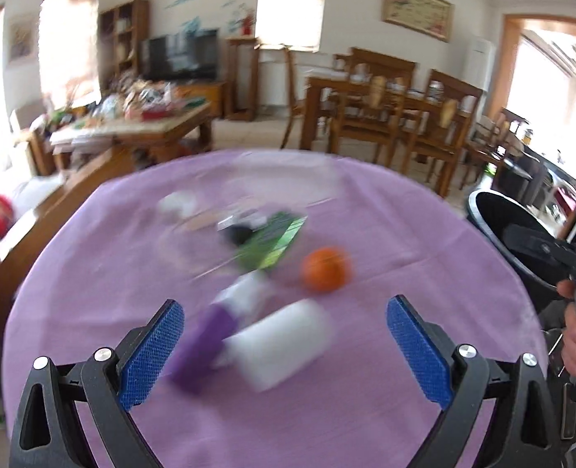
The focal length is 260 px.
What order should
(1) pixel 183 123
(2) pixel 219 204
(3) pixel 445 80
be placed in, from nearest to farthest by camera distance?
(2) pixel 219 204 < (3) pixel 445 80 < (1) pixel 183 123

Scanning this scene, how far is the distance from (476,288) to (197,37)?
3.735 meters

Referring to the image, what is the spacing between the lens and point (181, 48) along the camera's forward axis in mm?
2570

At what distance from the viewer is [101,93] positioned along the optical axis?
281.7 cm

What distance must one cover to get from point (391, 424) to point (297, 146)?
2419 millimetres

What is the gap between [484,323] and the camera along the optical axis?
0.189m

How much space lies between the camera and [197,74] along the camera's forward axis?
9.185ft

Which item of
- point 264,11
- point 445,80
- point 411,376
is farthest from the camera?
point 264,11

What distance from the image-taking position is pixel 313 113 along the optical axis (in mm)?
1817

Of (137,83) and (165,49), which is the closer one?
(137,83)

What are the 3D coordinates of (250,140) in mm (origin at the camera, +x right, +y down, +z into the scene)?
(-385, -945, 2478)

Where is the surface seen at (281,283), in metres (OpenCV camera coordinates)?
(-0.005, 0.044, 0.229)

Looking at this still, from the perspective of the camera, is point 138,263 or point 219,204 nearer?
point 138,263

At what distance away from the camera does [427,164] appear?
245.7cm

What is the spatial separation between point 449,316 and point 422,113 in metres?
1.708

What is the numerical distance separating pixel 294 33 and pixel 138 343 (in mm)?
3753

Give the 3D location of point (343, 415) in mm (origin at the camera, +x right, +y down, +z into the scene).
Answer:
(38, 123, 140)

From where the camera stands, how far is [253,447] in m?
0.121

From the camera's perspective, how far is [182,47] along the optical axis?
2.561 m

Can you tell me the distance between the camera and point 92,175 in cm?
70.1

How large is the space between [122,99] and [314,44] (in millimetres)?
2482

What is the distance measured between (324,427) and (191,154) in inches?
82.90

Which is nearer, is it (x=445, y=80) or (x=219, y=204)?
(x=219, y=204)
